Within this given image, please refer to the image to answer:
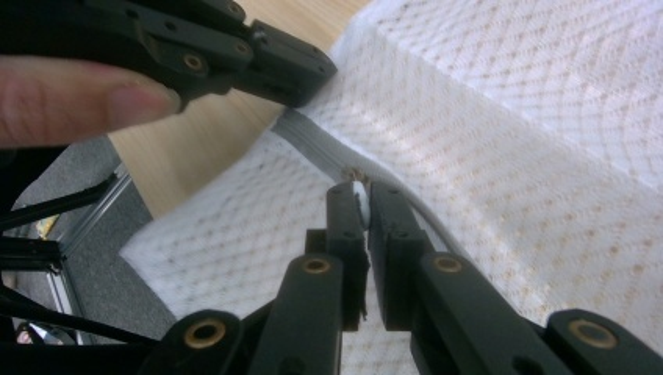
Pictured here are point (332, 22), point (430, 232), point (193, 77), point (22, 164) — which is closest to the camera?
point (193, 77)

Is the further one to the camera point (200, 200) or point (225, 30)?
point (200, 200)

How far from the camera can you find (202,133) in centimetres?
18.4

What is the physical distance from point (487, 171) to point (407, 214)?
0.192ft

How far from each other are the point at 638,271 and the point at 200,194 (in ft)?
0.54

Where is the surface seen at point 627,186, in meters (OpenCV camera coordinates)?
(0.094, 0.000, 0.107)

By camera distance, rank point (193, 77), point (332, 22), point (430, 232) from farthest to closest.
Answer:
1. point (332, 22)
2. point (430, 232)
3. point (193, 77)

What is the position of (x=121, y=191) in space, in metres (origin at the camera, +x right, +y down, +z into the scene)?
(-0.692, 0.014, 1.115)

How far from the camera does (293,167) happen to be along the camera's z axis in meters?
0.15

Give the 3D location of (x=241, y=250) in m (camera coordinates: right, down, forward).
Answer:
(-0.038, 0.027, 0.145)

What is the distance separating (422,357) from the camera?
69 mm

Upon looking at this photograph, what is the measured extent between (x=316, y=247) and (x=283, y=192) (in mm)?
68

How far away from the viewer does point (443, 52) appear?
0.14 m

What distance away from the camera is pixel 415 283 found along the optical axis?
2.87 inches

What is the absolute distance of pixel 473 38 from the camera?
0.445ft

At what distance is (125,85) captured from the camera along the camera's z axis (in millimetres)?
86

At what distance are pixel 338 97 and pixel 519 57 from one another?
73 millimetres

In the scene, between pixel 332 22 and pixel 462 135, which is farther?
pixel 332 22

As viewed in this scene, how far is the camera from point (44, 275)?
1133 millimetres

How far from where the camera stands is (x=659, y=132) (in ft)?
0.35

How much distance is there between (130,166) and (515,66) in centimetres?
20.6

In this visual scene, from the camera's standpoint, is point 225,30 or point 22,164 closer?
point 225,30

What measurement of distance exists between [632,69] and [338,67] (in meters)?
0.11
